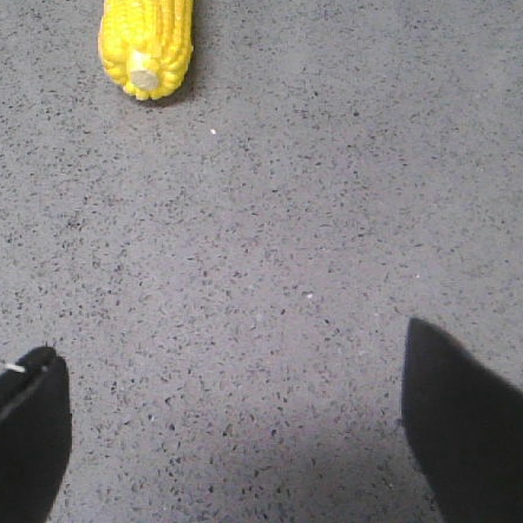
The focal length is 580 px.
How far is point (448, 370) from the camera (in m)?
0.097
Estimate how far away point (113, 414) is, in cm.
24.4
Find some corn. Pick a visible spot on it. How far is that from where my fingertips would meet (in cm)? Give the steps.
Where the fingertips would meet: pixel (243, 385), depth ≈ 11.7 cm
Corn: pixel (146, 25), depth ≈ 30.7 cm
Ahead = object depth − fingertip depth = 30.7 − 11.7 = 19.0 cm
Right of the fingertips ≈ -4.6 cm
Down from the fingertips ≈ -13.7 cm
Distance = √(ahead² + right² + down²) = √(19.0² + (-4.6)² + (-13.7)²) = 23.9 cm
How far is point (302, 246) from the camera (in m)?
0.288
